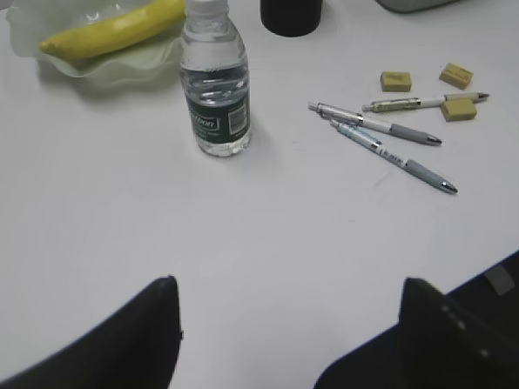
Q1. Is the yellow eraser at (394, 82) beyond where the jaws end up after a 50 centimetres advance along their pointing direction? (Y/N)
A1. N

Q2. The small olive-yellow eraser at (461, 109) is to the right of the end effector, true? (Y/N)
A2. Y

Q3. fingertips to the small olive-yellow eraser at (461, 109), forward component along the tool axis only, in centimetres? Use a full sentence.
A3. The along-axis distance from the fingertips to the small olive-yellow eraser at (461, 109) works out to 38.0 centimetres.

Q4. Along the gripper's pointing direction, would the bottle at (213, 71) lie beyond a 60 centimetres advance? (Y/N)
A4. N

Q5. To center the gripper on the bottle at (213, 71), go left or right? Use a full sentence.
A5. From the hand's current position, the bottle at (213, 71) is to the left.

Q6. How far is the yellow eraser at (394, 82) displaced sideways from the gripper fingers, in centimetres? Use a full sentence.
A6. Taken left-right from the claw, the yellow eraser at (394, 82) is located 12.8 centimetres right.

